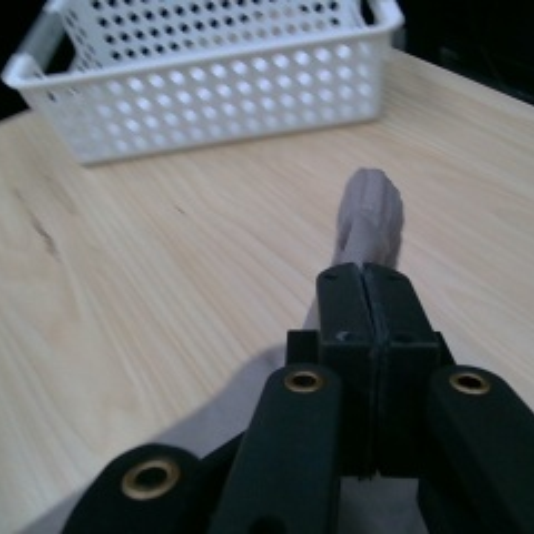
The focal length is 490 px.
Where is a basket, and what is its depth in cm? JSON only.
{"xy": [208, 67], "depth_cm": 32.0}
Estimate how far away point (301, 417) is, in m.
0.064
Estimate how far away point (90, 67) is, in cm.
43.3
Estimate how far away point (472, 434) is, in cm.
6.1
